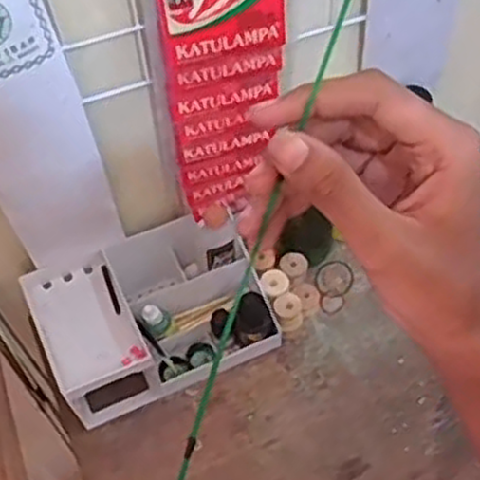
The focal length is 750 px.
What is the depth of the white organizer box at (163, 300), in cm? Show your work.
Edge pixels: (38, 340), (245, 252)
Physical size ≈ 24.1 cm
Size in pixels = √((245 − 38)² + (340 − 252)²) = 225 px
Depth = focal length × physical size / size in pixels = 750 × 24.1 / 225 = 80.3 cm
